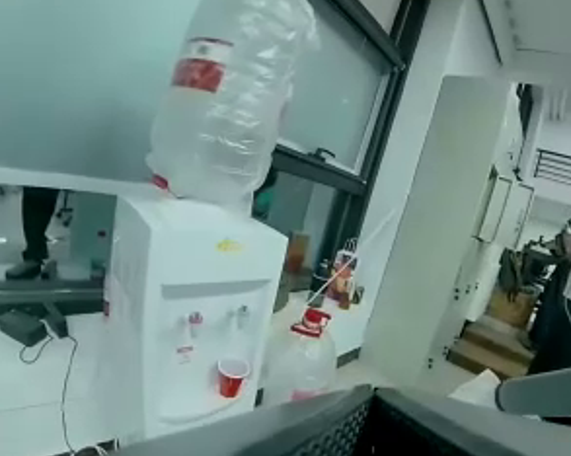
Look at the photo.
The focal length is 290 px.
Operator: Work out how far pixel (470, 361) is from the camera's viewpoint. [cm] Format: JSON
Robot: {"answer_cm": 183.2}
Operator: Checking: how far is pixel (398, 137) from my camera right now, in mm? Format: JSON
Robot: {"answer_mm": 1698}
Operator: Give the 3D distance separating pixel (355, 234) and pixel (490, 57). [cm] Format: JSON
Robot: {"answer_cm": 209.1}
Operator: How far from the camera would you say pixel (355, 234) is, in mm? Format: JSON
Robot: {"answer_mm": 1826}
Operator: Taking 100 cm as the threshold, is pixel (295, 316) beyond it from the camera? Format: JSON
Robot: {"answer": true}
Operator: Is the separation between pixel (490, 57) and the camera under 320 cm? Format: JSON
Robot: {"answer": true}
